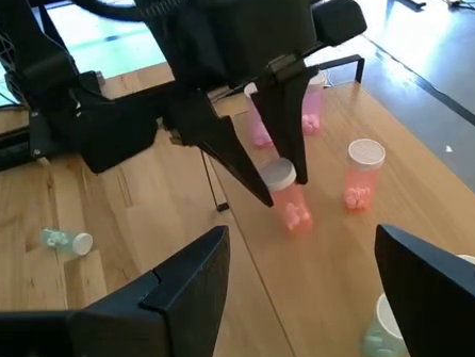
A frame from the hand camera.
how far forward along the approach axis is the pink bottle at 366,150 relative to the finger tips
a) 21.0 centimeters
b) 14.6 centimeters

b) 14.6 centimeters

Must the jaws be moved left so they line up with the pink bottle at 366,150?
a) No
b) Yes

a) No

